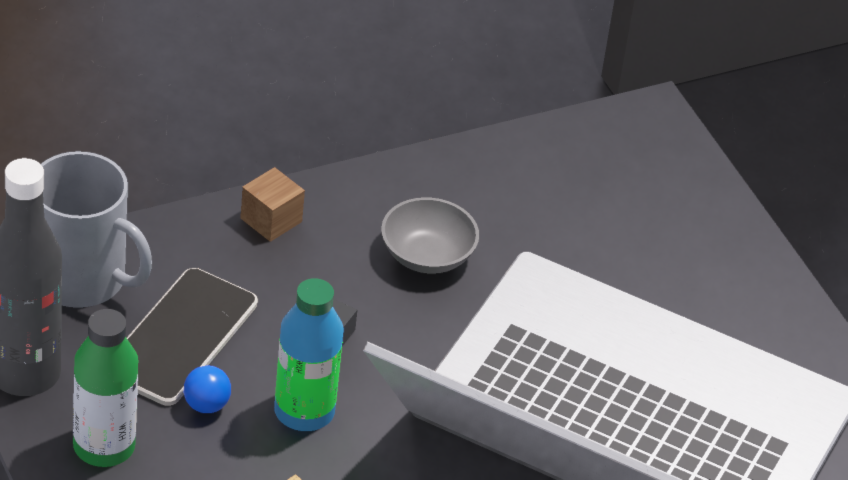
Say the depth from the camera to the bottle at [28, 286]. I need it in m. 2.47 metres.
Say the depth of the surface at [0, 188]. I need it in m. 3.74 metres.
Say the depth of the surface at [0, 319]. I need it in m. 2.51 metres.
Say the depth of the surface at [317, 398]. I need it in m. 2.54 metres.
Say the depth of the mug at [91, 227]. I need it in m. 2.58 metres.
